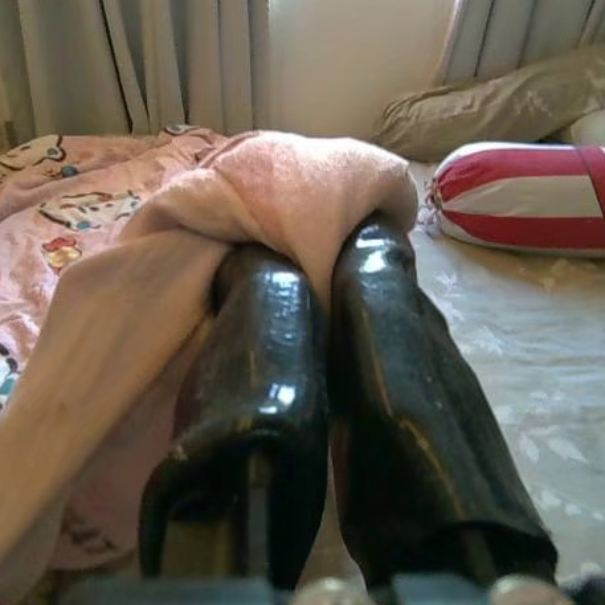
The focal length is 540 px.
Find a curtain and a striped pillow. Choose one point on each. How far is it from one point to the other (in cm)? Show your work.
Curtain: at (126, 50), depth ≈ 144.9 cm
Striped pillow: at (577, 196), depth ≈ 86.3 cm
Offset across the image ≈ 102.7 cm
Depth offset = 144.9 - 86.3 = 58.6 cm
Straight-line distance = sqrt(offset across the image^2 + depth offset^2) = sqrt(102.7^2 + 58.6^2) = 118.2 cm
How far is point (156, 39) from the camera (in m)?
1.434
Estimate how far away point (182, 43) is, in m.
1.480
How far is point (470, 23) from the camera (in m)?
1.370
